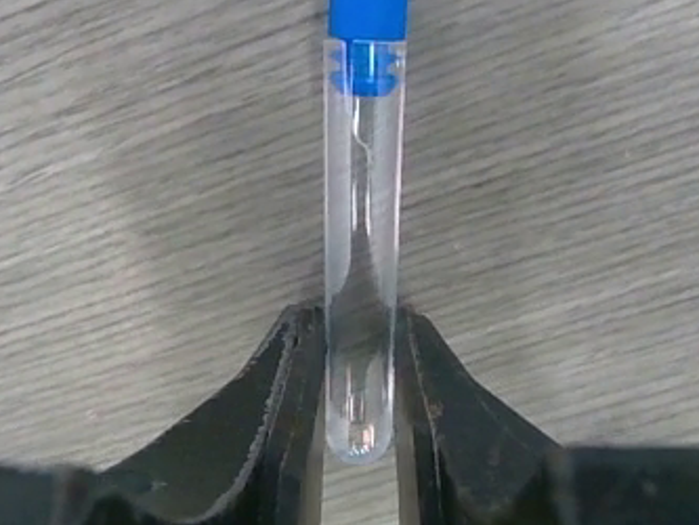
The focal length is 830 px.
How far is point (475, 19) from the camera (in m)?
0.138
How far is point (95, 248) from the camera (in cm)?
14.9
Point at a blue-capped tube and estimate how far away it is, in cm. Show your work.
Location: (366, 15)
Opposite edges: (326, 222), (397, 225)
Apparent size = sqrt((397 - 326)^2 + (225 - 222)^2) = 71 px
Actual size ≈ 1.2 cm
Depth = focal length * actual size / apparent size = 830 * 1.2 / 71 = 14.0 cm
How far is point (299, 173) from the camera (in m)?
0.145
